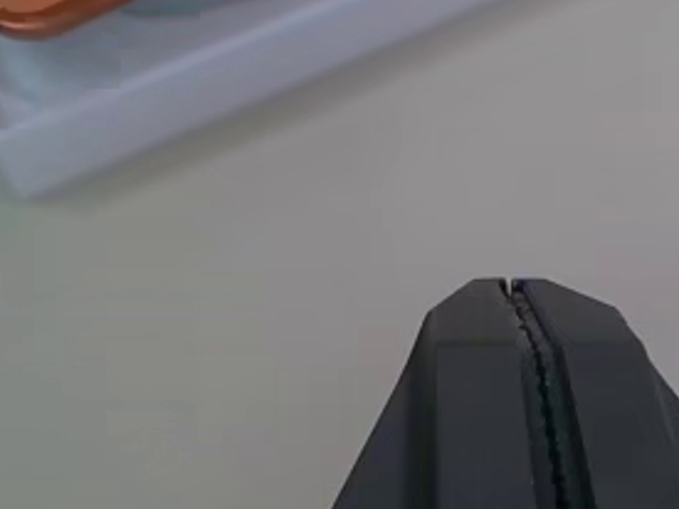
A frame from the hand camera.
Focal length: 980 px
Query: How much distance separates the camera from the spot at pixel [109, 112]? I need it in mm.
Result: 189 millimetres from the camera.
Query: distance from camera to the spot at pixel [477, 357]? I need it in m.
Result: The spot at pixel [477, 357] sits about 0.076 metres away.
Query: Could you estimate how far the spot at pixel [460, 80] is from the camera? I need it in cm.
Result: I'd estimate 20.1 centimetres.
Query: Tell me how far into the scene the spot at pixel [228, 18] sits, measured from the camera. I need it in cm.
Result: About 20.6 centimetres from the camera.
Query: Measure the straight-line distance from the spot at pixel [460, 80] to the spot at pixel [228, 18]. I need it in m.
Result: Looks like 0.050 metres.
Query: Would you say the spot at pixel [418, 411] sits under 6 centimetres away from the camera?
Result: No.
